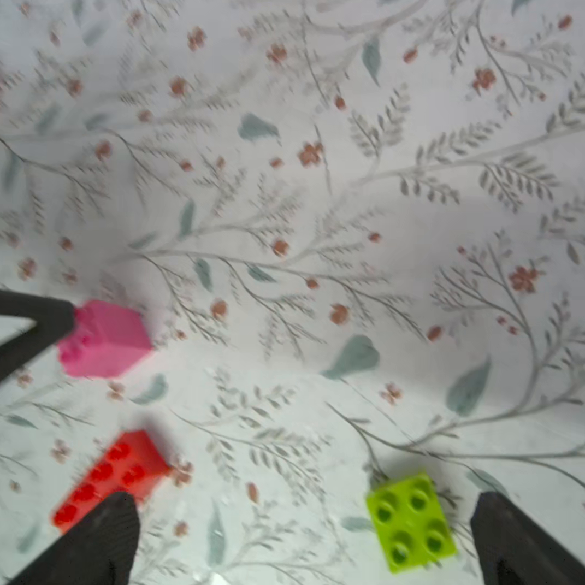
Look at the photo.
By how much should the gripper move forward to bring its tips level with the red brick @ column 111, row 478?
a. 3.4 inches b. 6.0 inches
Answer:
a. 3.4 inches
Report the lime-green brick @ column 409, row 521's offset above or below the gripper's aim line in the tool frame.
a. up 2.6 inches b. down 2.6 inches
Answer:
b. down 2.6 inches
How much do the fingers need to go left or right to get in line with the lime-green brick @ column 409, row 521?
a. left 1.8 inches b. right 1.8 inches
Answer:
b. right 1.8 inches
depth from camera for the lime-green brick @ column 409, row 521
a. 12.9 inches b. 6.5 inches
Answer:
b. 6.5 inches
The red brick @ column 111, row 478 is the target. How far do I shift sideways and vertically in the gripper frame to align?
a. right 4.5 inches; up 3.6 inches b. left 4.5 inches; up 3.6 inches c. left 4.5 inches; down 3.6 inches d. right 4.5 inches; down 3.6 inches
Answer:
c. left 4.5 inches; down 3.6 inches
